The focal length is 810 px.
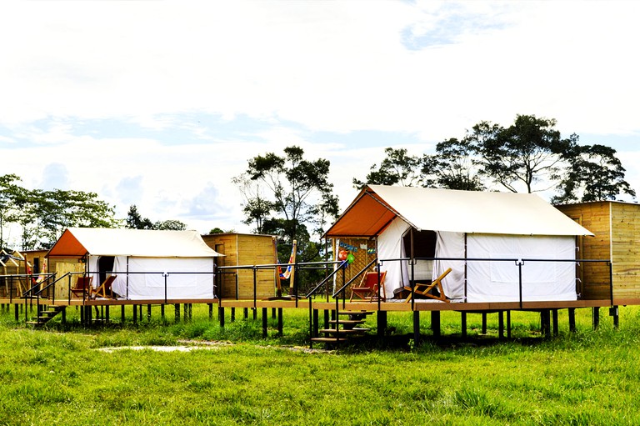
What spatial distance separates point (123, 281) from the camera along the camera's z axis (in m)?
24.5

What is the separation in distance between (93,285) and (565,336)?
1588 cm

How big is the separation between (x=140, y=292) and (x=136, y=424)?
15740 mm

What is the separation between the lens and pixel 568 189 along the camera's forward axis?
4234cm

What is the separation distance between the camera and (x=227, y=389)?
1070 centimetres

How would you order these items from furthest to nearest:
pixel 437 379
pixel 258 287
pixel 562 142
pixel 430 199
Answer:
pixel 562 142 > pixel 258 287 > pixel 430 199 > pixel 437 379

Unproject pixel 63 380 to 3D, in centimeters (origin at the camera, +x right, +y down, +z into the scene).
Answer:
(-366, 239, 1154)

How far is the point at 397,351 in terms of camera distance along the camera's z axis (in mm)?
14258

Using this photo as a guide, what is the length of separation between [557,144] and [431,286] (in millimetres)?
29440

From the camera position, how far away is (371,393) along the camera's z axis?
10.3 metres

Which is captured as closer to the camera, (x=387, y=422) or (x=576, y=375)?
(x=387, y=422)

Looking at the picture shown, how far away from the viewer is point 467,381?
34.7 feet

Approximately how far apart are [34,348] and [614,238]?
12.1 metres

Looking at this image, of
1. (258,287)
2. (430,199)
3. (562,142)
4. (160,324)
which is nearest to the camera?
(430,199)

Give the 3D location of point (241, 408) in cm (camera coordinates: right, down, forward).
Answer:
(-95, 235, 972)

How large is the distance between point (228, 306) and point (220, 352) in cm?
574

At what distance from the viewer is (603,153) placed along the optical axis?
139 feet

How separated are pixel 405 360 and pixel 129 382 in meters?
4.37

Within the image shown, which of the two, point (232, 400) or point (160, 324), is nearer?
point (232, 400)

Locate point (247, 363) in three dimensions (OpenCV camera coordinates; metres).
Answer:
(-1.15, 2.39, 12.88)

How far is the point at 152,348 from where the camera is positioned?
15992mm

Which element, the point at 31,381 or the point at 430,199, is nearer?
the point at 31,381

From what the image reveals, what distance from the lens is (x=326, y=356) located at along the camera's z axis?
44.9ft
